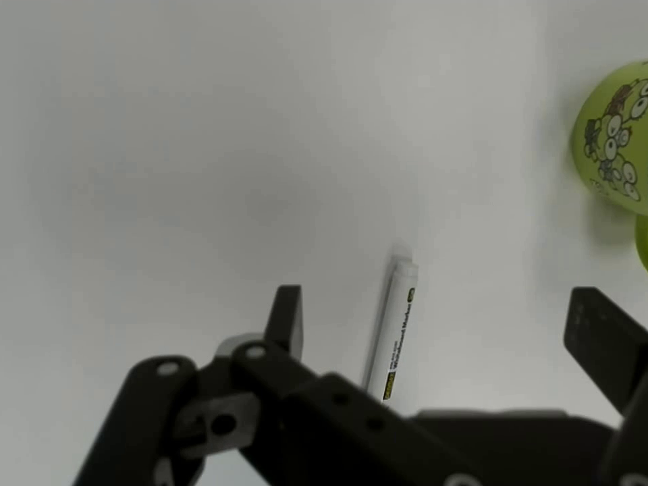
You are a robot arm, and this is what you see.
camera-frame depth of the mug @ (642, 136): 21.5 cm
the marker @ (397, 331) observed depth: 30.0 cm
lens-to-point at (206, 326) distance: 30.8 cm
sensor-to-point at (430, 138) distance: 27.7 cm
